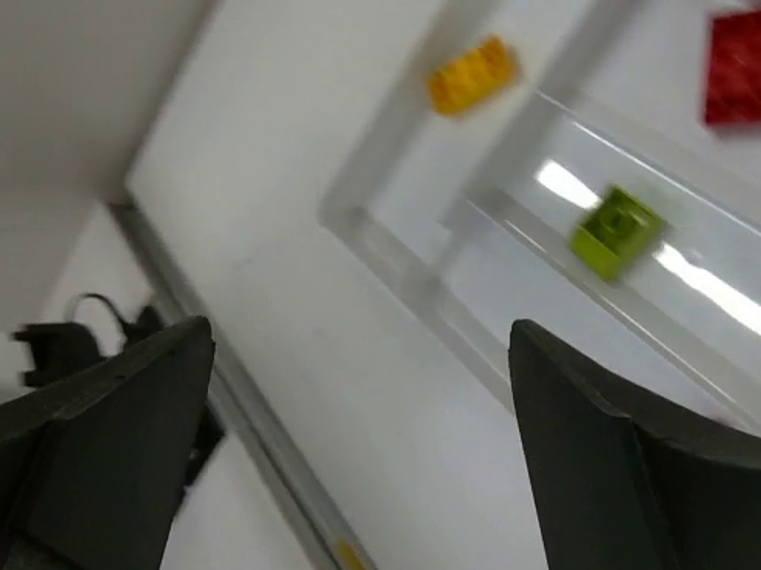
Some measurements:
**If the gripper was sweeping rightward in the camera view to line up with the red lego located at (743,37) and stopped now, which describes its error, stopped short or overshot?**
Stopped short

**If you stood in front of the camera facing into its lens, which hand would be on the side of the red lego located at (743,37): left or right?**
Left

